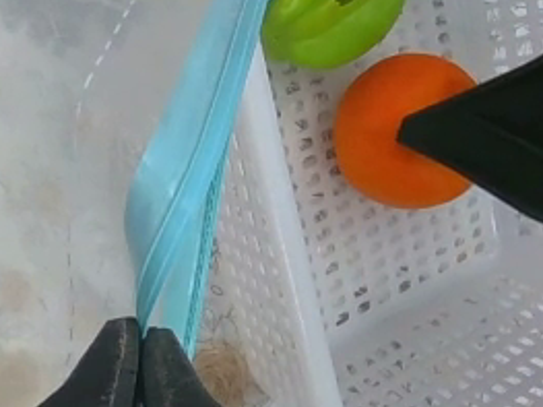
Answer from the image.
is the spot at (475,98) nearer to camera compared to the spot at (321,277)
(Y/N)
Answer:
Y
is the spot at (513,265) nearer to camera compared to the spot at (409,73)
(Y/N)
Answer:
N
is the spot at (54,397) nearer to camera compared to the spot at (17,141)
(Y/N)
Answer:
Y
